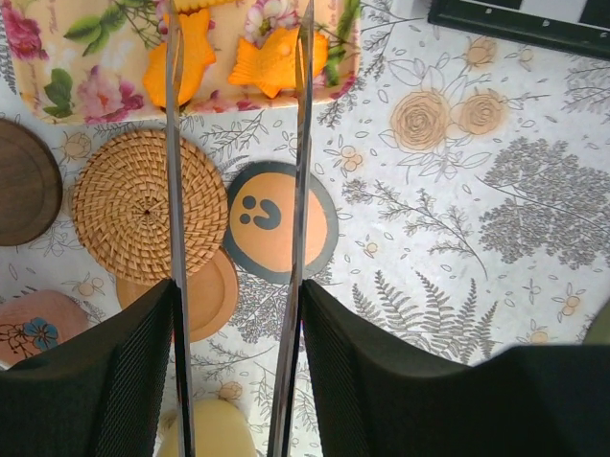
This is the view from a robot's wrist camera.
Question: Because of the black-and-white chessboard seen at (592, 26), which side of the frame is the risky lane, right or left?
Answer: right

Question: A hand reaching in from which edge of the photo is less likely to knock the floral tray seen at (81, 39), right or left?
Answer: right

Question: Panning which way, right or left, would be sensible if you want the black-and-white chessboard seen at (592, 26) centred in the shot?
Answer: right

